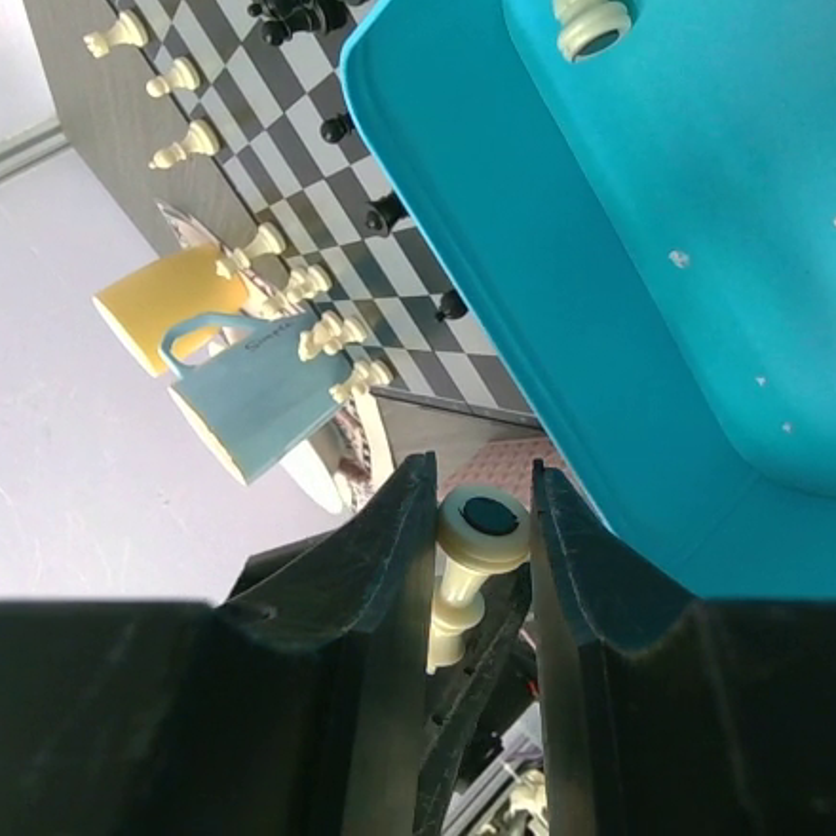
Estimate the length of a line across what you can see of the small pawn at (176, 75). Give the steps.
Actual size ≈ 2.7 cm
Opposite edges: (147, 82), (199, 71)
Apparent size = sqrt((199 - 147)^2 + (82 - 71)^2) = 53 px
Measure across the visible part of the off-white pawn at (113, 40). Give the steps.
Actual size ≈ 3.1 cm
Opposite edges: (92, 54), (144, 21)
Apparent size = sqrt((144 - 92)^2 + (54 - 21)^2) = 62 px
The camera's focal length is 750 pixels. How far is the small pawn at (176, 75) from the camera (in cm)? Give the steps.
Distance = focal length * actual size / apparent size = 750 * 2.7 / 53 = 38.2 cm
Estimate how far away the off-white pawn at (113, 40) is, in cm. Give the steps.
Distance = focal length * actual size / apparent size = 750 * 3.1 / 62 = 37.5 cm
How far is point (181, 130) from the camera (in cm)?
50.6
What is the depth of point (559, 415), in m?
0.218
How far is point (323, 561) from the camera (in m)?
0.089
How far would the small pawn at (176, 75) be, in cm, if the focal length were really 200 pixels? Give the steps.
Distance = focal length * actual size / apparent size = 200 * 2.7 / 53 = 10.2 cm
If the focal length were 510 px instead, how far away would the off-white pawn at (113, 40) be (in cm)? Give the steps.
Distance = focal length * actual size / apparent size = 510 * 3.1 / 62 = 25.5 cm
